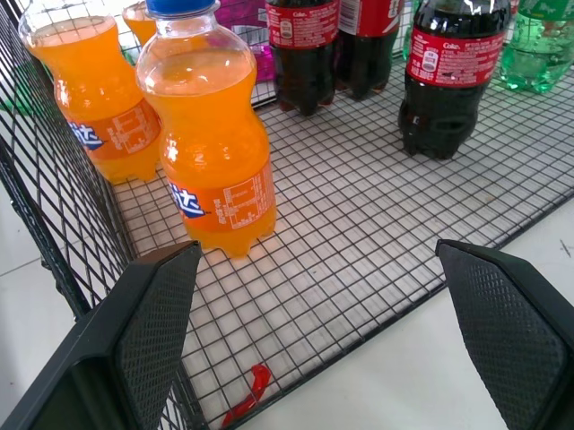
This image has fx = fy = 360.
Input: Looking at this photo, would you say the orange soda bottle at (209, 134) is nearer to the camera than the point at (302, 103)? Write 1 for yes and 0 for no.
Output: 1
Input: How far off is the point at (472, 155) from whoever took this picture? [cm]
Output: 30.3
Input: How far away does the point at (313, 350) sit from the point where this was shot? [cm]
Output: 19.6
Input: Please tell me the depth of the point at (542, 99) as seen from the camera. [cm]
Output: 35.6
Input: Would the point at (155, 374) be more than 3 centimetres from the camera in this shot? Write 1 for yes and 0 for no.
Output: 1
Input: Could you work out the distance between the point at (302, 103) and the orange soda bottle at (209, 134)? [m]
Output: 0.184
